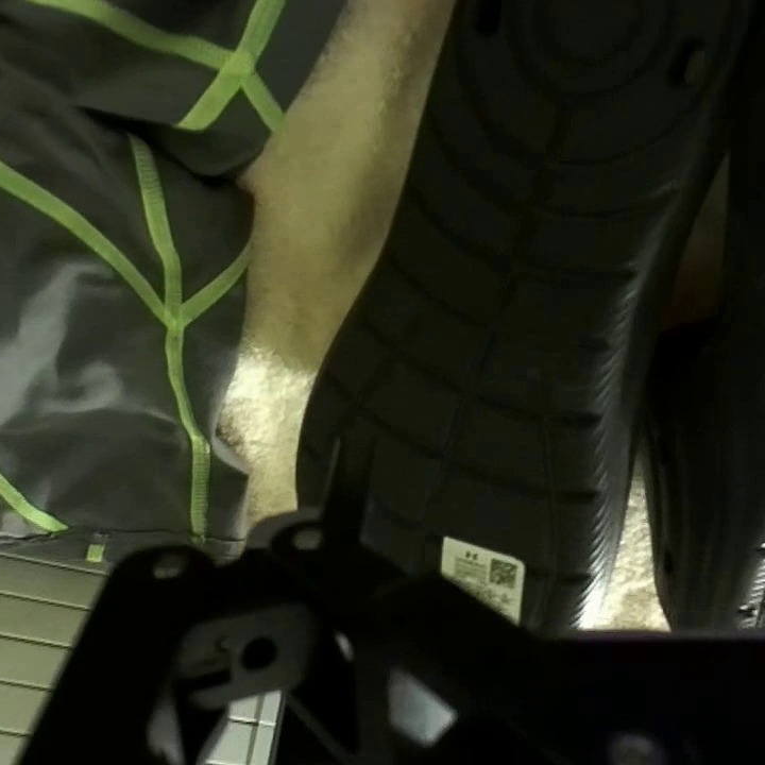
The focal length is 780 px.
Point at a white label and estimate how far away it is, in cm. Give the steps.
Pixel: (481, 570)
Endpoints: (442, 545), (521, 594)
Apparent size = √((521 − 442)² + (594 − 545)²) = 93 px
Actual size ≈ 2.8 cm
Depth = focal length × actual size ÷ apparent size = 780 × 2.8 ÷ 93 = 23.5 cm
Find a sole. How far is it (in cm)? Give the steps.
Pixel: (481, 375)
Endpoints: (383, 248), (656, 321)
Apparent size = √((656 − 383)² + (321 − 248)²) = 283 px
Actual size ≈ 8.3 cm
Depth = focal length × actual size ÷ apparent size = 780 × 8.3 ÷ 283 = 22.9 cm
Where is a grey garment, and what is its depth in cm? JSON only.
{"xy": [10, 139], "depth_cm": 23.1}
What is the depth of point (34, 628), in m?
1.180
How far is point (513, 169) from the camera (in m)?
0.209
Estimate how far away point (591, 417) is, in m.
0.223
